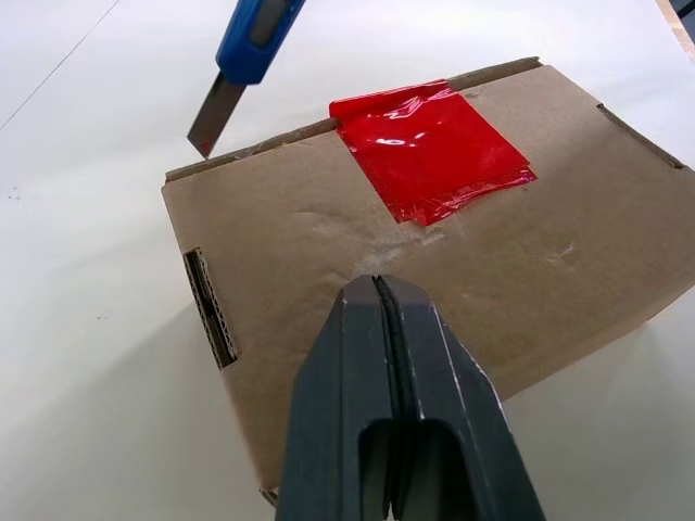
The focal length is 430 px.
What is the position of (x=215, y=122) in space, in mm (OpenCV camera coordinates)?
(-41, -44, 133)

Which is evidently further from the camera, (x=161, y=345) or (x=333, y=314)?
(x=161, y=345)

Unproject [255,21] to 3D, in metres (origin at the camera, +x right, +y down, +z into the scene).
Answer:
(-0.023, -0.060, 0.106)

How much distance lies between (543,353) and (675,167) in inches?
3.26

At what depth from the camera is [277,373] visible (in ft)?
0.304

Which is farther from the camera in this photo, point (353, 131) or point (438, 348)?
point (353, 131)

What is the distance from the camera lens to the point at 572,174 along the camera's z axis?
126 millimetres

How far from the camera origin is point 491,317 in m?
0.101

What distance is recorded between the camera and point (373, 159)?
13.0 centimetres

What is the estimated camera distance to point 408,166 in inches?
5.03

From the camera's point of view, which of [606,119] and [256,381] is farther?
[606,119]

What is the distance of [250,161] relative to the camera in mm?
130

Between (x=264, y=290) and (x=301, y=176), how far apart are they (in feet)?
0.128

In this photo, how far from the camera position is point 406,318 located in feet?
0.258

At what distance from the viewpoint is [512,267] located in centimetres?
10.8

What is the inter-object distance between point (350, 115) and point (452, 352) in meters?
0.096

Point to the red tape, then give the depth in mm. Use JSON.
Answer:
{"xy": [428, 148], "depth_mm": 132}
